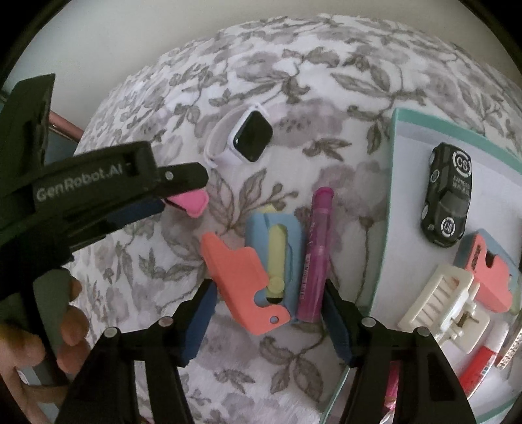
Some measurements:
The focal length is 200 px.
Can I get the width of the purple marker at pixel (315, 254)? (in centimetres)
1.3 cm
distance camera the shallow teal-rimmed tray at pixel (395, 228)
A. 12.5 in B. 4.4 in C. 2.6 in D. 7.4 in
B.
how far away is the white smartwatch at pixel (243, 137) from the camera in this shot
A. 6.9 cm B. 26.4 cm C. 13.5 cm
C.
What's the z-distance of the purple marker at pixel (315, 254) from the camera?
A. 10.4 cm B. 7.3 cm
A.
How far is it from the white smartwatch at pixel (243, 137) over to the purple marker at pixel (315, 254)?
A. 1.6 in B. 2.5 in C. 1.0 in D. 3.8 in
D.
